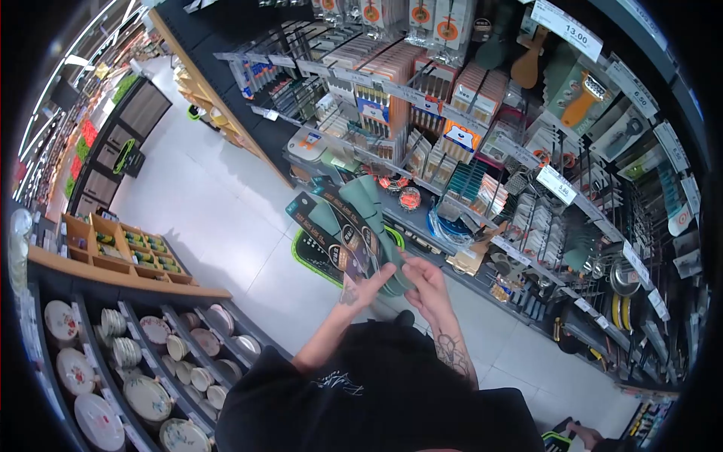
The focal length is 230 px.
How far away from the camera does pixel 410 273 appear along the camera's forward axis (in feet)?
1.29

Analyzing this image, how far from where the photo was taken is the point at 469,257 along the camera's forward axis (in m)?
1.26

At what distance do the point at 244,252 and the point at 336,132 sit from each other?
3.962ft

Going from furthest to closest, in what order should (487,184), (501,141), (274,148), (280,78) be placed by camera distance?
(274,148) → (280,78) → (487,184) → (501,141)

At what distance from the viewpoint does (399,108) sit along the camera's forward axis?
0.64 meters

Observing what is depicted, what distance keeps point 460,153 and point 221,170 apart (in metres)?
1.92

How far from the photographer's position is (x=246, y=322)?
138.3cm

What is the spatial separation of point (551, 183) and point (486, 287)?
1.11m

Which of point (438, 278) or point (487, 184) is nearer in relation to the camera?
point (438, 278)

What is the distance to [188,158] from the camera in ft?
6.16

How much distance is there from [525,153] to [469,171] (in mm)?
411

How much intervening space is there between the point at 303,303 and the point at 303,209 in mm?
1286

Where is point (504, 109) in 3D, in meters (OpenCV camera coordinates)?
(0.415, -0.350, 0.520)

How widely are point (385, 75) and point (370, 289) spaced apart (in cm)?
49.7

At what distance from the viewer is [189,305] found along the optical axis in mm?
1078

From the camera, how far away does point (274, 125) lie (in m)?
1.14

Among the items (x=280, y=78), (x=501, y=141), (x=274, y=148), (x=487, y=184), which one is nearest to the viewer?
(x=501, y=141)

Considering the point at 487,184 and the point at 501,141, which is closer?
the point at 501,141

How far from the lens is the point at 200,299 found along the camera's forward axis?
1.21 m

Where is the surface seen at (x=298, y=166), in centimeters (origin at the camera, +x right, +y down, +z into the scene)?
(-40.2, -39.7, 137.8)

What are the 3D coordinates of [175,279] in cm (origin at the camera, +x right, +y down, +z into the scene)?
(-140.0, 37.2, 129.4)

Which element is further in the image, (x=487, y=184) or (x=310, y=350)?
(x=487, y=184)

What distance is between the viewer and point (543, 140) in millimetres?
441
